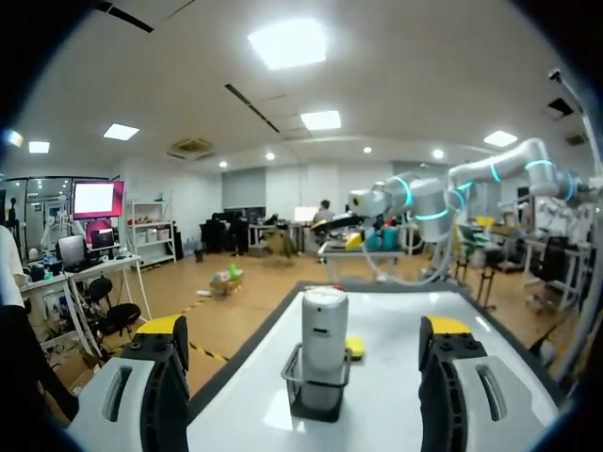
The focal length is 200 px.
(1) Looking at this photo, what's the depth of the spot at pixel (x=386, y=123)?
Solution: 2.9m
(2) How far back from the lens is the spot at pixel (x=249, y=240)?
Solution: 5.2m
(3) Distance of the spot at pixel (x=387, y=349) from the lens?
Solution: 0.3m
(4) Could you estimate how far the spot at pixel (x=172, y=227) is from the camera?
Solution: 4.1m
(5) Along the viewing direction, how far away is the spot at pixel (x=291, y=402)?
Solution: 0.2m
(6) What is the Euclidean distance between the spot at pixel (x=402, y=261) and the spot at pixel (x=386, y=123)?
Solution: 2.8m
